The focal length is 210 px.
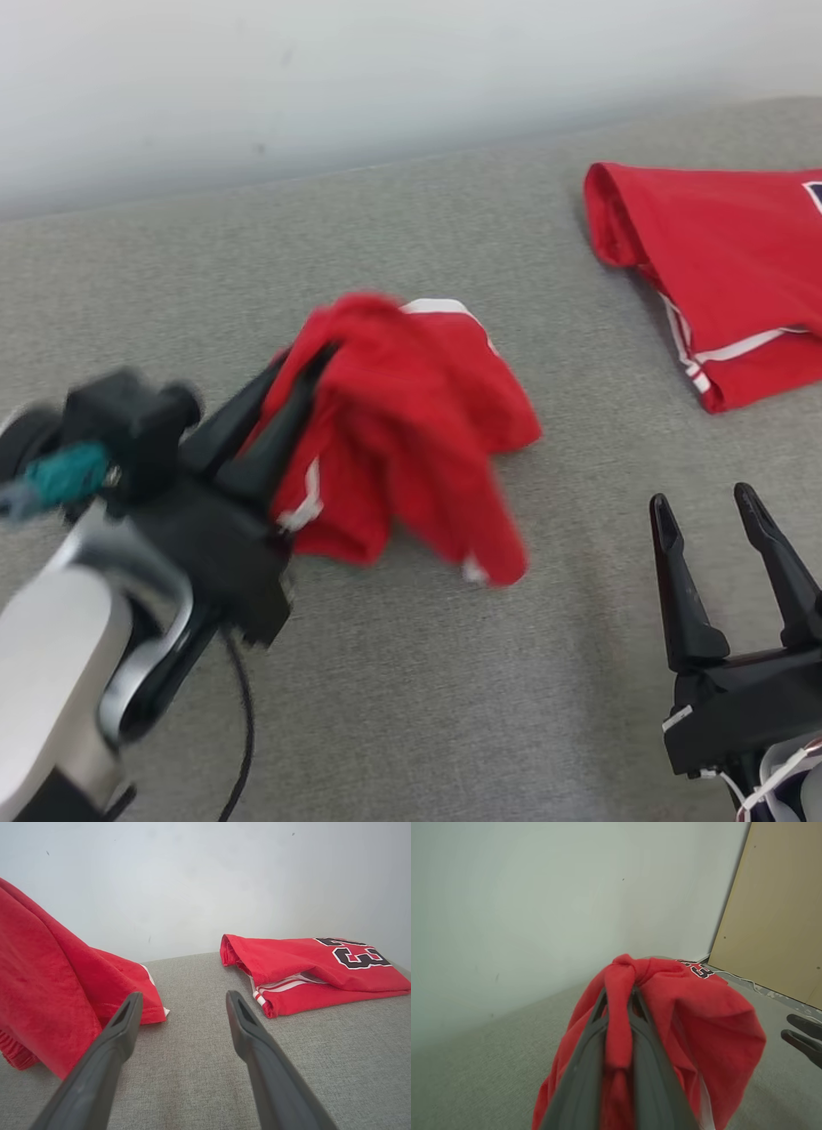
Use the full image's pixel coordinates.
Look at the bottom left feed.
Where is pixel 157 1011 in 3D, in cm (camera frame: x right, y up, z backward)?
(-5.4, -4.0, -23.0)

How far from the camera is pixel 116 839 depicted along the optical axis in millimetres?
465

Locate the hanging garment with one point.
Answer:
(16, 968)

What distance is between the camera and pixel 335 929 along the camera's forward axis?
0.598m

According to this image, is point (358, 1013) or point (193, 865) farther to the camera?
point (193, 865)

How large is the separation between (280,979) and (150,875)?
413 mm

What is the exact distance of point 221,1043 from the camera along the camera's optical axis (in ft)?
0.696

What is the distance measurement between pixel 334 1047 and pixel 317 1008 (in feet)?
0.176

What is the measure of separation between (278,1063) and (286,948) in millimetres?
267

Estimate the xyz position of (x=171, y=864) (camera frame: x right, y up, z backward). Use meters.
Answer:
(-0.080, 0.258, -0.498)

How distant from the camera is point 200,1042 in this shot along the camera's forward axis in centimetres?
21.6

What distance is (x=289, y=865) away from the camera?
52.2 centimetres

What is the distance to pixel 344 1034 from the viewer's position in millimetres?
212

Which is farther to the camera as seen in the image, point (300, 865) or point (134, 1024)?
point (300, 865)

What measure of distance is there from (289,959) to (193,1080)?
181 mm

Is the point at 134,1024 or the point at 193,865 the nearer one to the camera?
the point at 134,1024

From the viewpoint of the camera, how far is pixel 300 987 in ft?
0.838

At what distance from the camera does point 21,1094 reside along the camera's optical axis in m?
0.175
